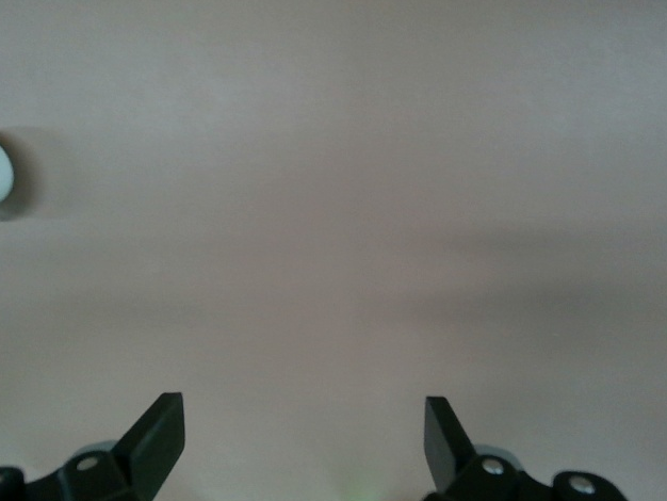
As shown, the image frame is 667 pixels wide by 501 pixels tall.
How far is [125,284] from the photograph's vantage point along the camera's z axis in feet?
1.899

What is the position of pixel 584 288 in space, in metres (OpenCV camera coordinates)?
(0.334, 0.050, 0.542)

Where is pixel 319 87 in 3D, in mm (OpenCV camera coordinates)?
(-18, -198, 502)

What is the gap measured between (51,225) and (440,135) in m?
0.534

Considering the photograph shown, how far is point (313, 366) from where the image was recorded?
1.945 feet

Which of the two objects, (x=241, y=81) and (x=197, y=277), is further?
(x=197, y=277)

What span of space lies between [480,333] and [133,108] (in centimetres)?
54.4

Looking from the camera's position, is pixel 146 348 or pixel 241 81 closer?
pixel 241 81

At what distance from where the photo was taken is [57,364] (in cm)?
61.5

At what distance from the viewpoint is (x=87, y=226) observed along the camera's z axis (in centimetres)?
56.2

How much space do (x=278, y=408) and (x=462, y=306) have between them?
0.309 meters

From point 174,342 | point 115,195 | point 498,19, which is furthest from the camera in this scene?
point 174,342

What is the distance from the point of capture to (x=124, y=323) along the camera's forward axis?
1.946ft

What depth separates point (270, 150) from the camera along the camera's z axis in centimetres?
52.3

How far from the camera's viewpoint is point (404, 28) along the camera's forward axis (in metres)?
0.482

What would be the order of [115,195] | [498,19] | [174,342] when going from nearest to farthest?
[498,19] < [115,195] < [174,342]

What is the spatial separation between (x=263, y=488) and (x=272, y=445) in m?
0.085

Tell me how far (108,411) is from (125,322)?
0.157 m

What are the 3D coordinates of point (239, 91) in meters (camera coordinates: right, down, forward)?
(-0.116, -0.196, 0.509)

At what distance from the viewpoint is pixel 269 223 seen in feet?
1.790

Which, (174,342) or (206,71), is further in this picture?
(174,342)

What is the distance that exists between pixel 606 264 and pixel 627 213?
0.069m

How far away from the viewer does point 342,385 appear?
597 mm
